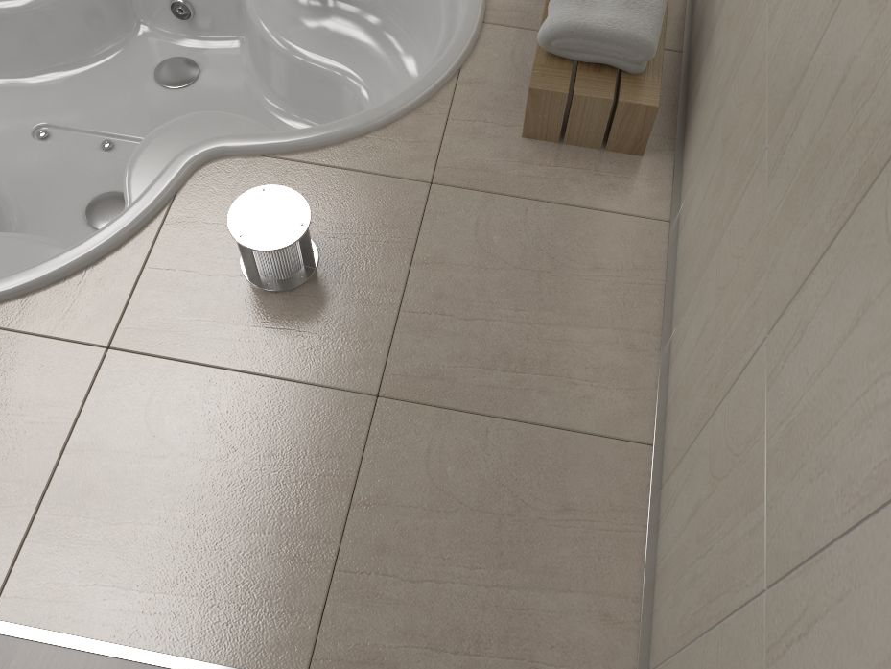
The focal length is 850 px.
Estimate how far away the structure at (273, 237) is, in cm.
158.7
